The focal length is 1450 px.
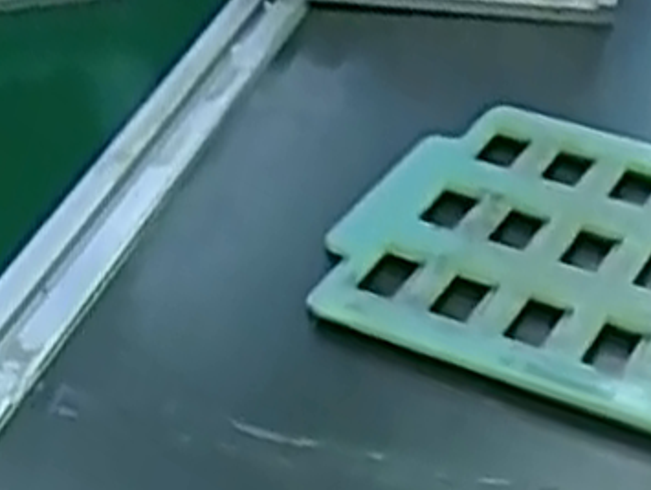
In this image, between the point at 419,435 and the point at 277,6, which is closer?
the point at 419,435

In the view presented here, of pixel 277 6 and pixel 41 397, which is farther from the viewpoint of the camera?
pixel 277 6

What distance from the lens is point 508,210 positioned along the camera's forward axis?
24.24 inches

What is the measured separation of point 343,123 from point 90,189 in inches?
4.98

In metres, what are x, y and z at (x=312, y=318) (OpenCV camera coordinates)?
(-0.005, 0.029, 0.567)

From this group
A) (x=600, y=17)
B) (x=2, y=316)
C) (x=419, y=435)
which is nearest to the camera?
(x=419, y=435)

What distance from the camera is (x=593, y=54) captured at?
800mm

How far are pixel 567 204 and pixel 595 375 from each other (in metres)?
0.114

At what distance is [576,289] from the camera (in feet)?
1.857

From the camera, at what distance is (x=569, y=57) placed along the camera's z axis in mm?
802

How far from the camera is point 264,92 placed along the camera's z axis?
0.720 m

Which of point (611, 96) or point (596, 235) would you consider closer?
point (596, 235)

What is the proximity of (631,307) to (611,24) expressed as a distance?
0.272 meters

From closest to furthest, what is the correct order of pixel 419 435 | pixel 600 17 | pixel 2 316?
pixel 419 435, pixel 2 316, pixel 600 17

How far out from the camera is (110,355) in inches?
21.71

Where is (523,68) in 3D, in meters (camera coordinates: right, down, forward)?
(0.109, -0.097, 0.799)

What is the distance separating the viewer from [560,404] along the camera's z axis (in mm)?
520

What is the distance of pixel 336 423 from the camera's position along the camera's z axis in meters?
0.523

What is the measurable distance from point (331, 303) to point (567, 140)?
0.161 metres

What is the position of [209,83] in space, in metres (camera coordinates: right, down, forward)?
(-0.058, -0.081, 0.734)

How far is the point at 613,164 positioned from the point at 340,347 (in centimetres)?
16.3

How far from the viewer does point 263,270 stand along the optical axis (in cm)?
58.8

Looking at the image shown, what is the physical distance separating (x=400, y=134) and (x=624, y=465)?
0.264 metres
